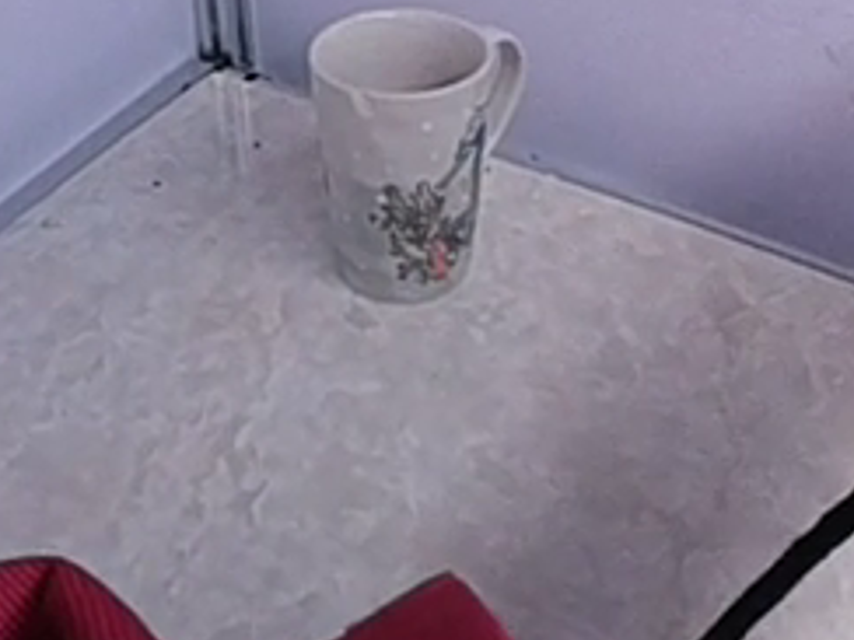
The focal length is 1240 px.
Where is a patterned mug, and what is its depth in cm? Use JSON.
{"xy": [404, 141], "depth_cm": 59.6}
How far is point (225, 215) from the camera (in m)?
0.75
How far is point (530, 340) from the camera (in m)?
0.66
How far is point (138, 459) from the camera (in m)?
0.61
